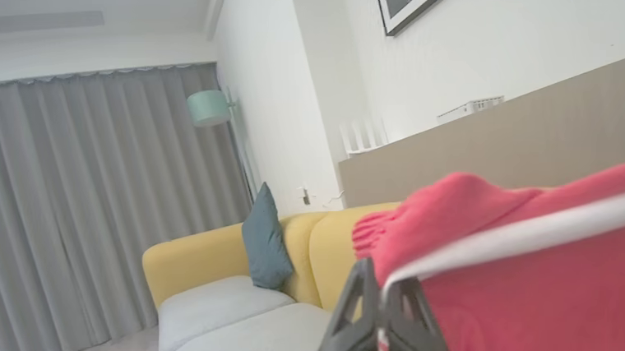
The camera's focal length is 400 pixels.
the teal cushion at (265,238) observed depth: 194 centimetres
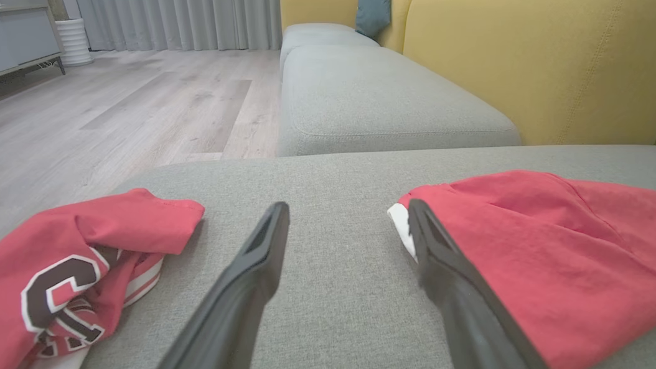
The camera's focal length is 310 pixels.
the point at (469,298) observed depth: 7 centimetres
